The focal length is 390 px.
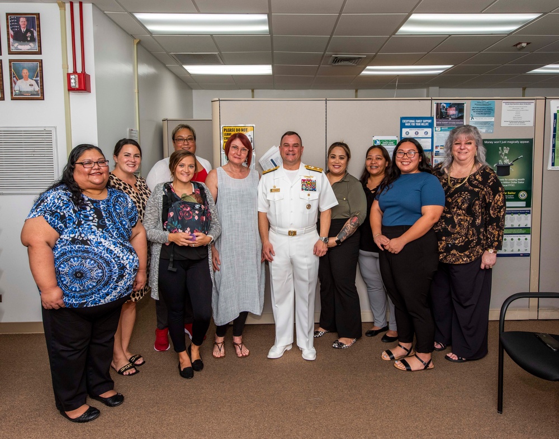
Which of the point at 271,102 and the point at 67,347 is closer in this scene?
the point at 67,347

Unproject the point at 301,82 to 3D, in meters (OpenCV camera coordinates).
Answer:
(0.43, -2.69, 7.71)

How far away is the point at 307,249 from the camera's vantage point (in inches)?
110

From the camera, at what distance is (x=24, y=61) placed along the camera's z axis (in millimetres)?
3430

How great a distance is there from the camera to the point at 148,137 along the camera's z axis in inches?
213

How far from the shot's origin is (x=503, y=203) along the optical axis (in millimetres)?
2701

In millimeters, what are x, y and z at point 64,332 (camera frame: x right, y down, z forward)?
(-1127, 592, 2047)

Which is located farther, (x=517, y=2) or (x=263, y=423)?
(x=517, y=2)

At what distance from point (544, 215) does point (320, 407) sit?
2.75m

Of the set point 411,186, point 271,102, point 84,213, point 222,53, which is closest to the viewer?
point 84,213

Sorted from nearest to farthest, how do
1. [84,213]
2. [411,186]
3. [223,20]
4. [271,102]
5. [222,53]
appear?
[84,213]
[411,186]
[271,102]
[223,20]
[222,53]

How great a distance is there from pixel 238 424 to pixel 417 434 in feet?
3.13

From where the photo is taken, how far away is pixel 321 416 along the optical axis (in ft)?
7.25

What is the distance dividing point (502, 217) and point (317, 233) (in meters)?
1.27

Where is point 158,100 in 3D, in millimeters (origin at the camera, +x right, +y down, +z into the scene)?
(-1816, -1791, 5875)

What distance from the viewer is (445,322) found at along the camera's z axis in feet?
9.99

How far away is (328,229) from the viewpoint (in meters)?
2.91

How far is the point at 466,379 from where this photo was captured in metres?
2.59

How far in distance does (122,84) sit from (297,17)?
207cm

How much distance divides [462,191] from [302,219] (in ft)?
3.71

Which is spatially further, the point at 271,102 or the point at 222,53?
the point at 222,53

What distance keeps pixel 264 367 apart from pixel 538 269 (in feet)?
8.75

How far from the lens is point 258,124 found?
11.3 feet
